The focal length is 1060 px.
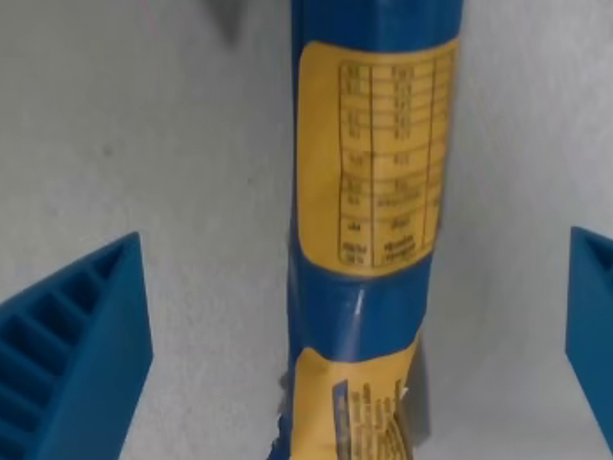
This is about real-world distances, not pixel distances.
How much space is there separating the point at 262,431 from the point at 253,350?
26 mm

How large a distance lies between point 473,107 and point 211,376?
0.321ft

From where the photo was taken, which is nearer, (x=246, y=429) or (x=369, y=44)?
(x=369, y=44)

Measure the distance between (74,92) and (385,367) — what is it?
9.4 centimetres

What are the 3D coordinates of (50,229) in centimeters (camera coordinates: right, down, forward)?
(-6.1, 0.0, 26.0)

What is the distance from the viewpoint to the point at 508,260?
0.858 feet

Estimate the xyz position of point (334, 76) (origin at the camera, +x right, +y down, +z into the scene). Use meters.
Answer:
(0.006, -0.030, 0.208)

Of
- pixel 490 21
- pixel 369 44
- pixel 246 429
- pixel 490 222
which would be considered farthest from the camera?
pixel 246 429

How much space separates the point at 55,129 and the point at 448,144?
91mm

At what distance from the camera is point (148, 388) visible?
27.8cm

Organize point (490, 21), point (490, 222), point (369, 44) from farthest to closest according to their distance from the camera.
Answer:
point (490, 222) → point (490, 21) → point (369, 44)

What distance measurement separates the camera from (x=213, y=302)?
268 mm

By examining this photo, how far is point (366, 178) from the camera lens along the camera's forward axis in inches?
8.41

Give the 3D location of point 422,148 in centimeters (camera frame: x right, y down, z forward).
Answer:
(2.4, -1.7, 21.5)

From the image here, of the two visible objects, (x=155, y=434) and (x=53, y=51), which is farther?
(x=155, y=434)

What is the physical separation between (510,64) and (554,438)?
10.7 centimetres

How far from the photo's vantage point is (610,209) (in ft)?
0.84

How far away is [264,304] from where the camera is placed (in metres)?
0.27

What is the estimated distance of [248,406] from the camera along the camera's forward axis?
28.2cm

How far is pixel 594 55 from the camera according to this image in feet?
0.78

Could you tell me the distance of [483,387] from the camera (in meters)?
0.28

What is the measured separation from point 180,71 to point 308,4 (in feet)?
0.14

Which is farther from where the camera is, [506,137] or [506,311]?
[506,311]
